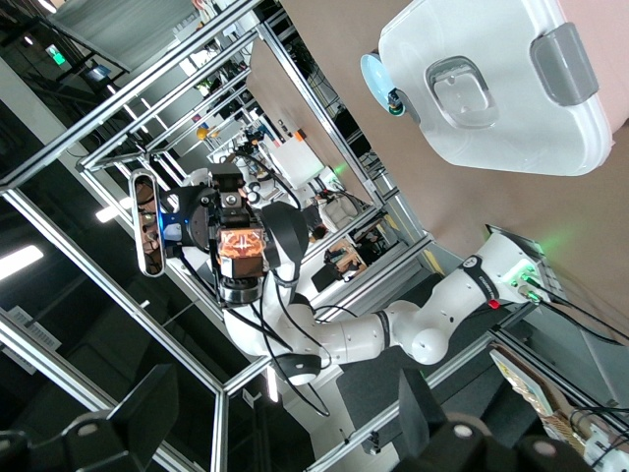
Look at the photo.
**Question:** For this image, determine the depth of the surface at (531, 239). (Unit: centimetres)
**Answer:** Approx. 90.1 centimetres.

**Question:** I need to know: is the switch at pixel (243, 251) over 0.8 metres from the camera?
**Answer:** No.

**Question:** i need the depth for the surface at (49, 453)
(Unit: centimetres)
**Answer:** Approx. 10.2 centimetres.

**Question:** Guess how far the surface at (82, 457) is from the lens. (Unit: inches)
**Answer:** Approx. 3.7 inches.

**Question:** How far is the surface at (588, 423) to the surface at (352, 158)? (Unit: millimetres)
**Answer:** Approx. 1699 millimetres.

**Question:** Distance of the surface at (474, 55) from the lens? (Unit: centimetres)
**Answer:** Approx. 40.3 centimetres.

